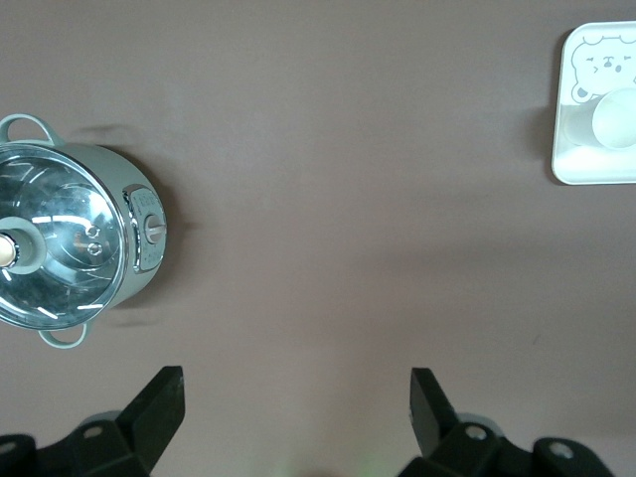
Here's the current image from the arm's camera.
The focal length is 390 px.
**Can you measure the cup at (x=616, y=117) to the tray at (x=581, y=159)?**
2.6in

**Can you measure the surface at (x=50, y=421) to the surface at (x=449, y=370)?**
28.4in

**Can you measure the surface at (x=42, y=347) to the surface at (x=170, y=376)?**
27.2in

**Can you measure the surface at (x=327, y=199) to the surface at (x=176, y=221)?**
9.6in

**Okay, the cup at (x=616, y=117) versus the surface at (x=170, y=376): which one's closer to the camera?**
The surface at (x=170, y=376)

